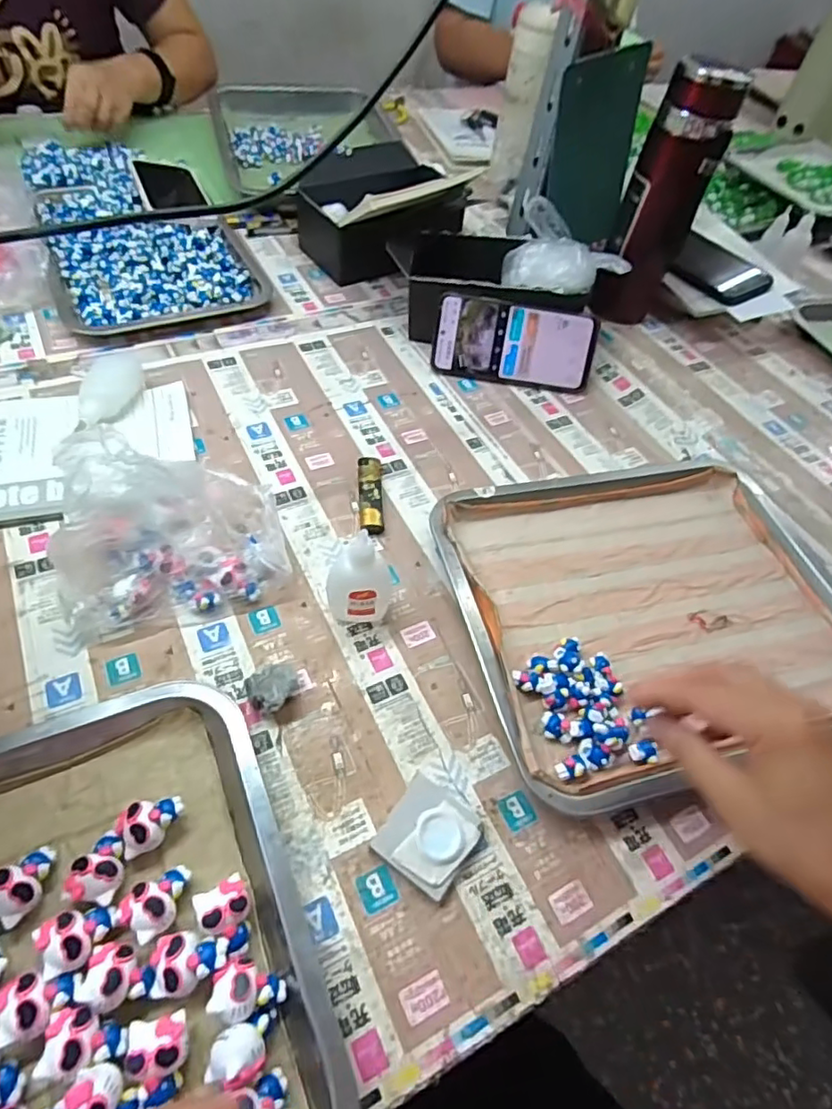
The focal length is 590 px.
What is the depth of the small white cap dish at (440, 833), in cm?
34.0
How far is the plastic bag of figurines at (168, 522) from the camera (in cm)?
41.1
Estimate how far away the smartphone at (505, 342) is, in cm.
61.5
